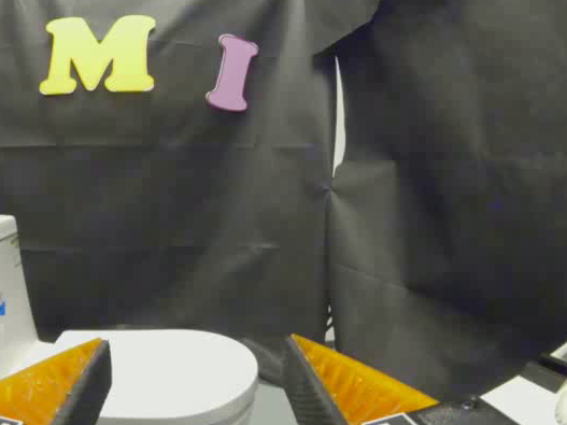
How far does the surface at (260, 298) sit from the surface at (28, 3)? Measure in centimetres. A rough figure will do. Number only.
156
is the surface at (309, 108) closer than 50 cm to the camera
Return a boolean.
false
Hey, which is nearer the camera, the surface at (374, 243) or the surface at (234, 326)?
surface at (374, 243)
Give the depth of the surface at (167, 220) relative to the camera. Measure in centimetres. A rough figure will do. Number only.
115
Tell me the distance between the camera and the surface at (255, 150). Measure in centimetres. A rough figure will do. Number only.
120
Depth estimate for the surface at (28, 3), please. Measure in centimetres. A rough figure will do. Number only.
75
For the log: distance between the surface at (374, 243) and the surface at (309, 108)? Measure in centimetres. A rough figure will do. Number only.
55
